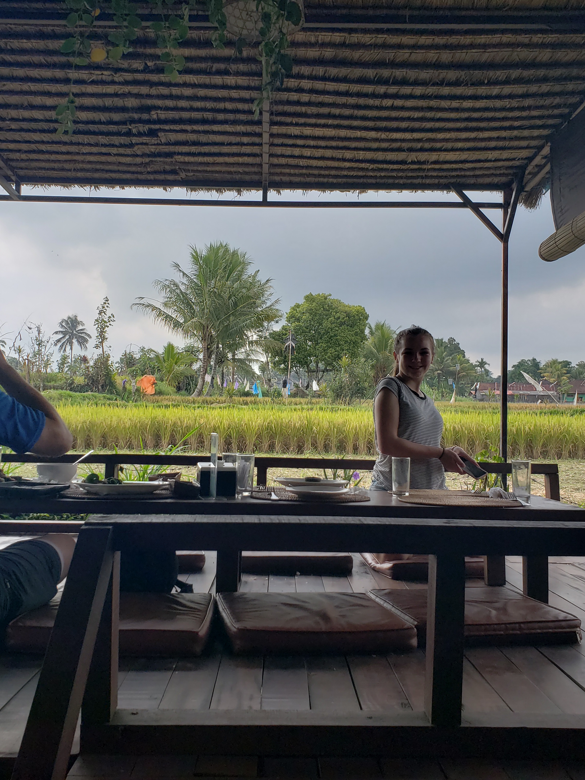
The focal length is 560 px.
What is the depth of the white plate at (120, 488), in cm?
166.5
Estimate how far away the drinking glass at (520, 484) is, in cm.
183.2
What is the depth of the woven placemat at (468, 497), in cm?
173.5
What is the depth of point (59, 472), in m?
1.994
